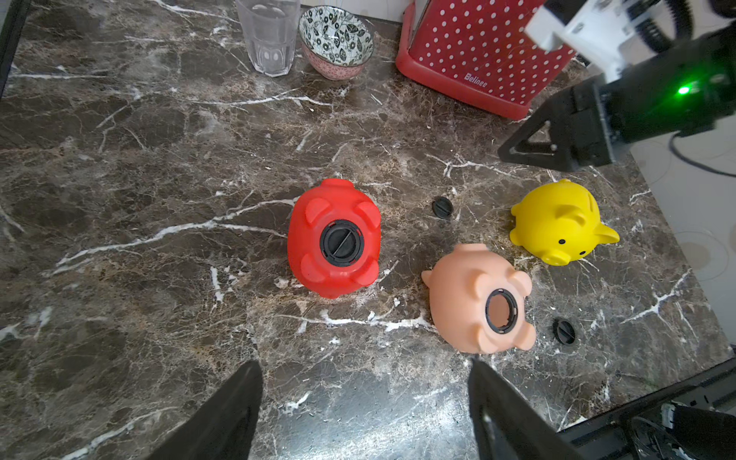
**Question:** Suppose the picture is mirrored top-to-bottom. Is the red plastic piggy bank at x=333, y=243 then to the right or left of the yellow piggy bank at x=561, y=230?
**Answer:** Left

**Question:** After a 90-degree clockwise rotation of the image, is the yellow piggy bank at x=561, y=230 positioned below or above the red plastic piggy bank at x=333, y=243?
**Answer:** Below

